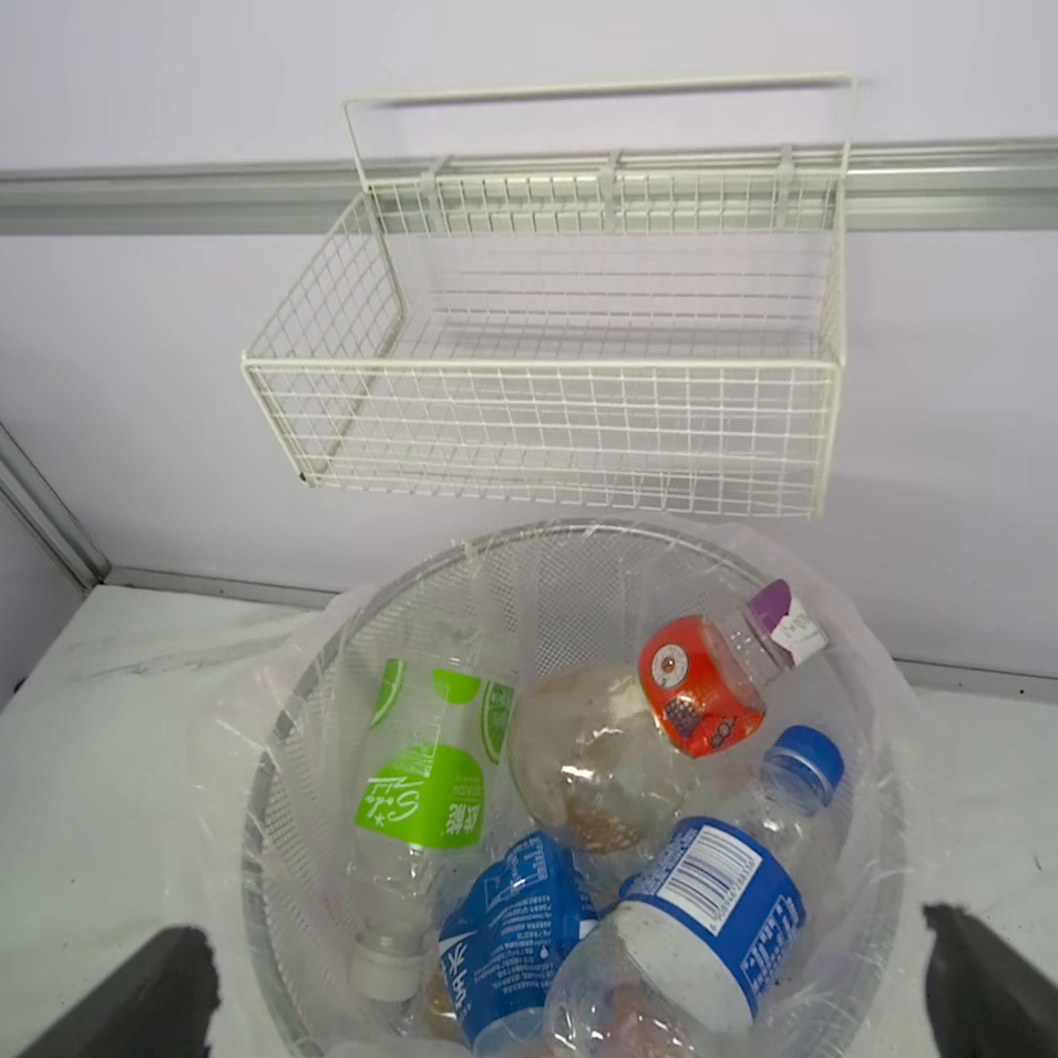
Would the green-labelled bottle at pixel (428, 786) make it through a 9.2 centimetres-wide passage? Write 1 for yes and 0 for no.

1

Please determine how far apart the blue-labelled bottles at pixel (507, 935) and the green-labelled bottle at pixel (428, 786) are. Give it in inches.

2.7 inches

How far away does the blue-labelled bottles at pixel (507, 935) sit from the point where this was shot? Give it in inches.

12.6 inches

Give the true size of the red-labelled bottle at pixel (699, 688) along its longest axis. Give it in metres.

0.077 metres

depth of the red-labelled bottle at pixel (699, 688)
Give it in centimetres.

31.1 centimetres

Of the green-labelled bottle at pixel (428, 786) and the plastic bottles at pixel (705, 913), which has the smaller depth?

The plastic bottles

